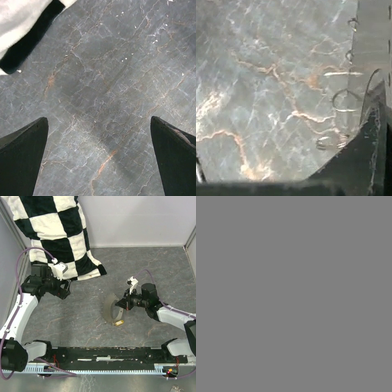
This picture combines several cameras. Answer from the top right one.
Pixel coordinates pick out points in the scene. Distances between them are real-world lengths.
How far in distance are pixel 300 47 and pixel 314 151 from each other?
0.269 ft

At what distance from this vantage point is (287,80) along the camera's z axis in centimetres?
31.8

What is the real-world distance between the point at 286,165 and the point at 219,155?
0.08 metres

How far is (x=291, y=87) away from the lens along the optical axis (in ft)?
1.03

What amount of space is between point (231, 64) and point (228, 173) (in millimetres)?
93

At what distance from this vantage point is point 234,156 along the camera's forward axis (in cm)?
34.5

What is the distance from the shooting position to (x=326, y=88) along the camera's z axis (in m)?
0.29

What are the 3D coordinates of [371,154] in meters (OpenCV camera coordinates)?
(0.018, 0.014, 0.093)

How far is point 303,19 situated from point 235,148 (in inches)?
4.71

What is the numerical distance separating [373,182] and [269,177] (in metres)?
0.24

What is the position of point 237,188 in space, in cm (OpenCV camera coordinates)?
(-0.4, 0.8, 3.6)

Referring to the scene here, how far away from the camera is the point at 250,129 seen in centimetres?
33.8

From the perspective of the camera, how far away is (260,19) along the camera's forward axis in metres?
0.35

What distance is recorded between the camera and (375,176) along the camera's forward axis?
0.263 feet

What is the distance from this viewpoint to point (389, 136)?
109 mm

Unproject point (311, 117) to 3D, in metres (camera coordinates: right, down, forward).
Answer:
(0.014, 0.014, 0.294)

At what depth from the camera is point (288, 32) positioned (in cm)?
32.7
